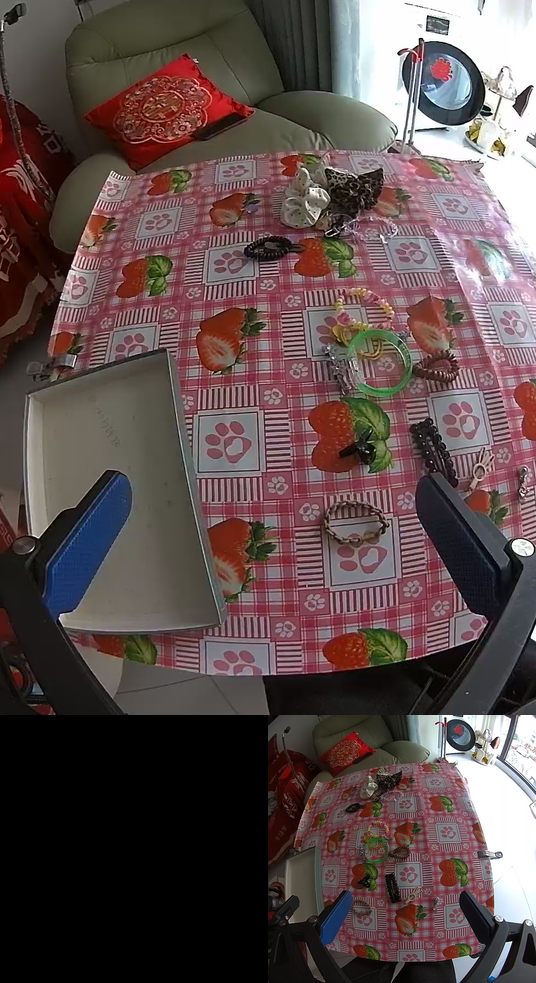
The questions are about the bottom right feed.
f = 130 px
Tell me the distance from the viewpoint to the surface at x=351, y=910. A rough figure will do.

roughly 32 cm

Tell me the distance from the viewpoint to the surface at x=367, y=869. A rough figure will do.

roughly 36 cm

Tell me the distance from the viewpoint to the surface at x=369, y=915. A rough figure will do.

roughly 31 cm

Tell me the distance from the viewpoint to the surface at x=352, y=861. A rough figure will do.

roughly 38 cm

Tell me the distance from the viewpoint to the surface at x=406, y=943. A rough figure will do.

roughly 27 cm

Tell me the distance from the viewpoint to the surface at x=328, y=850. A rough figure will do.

roughly 40 cm

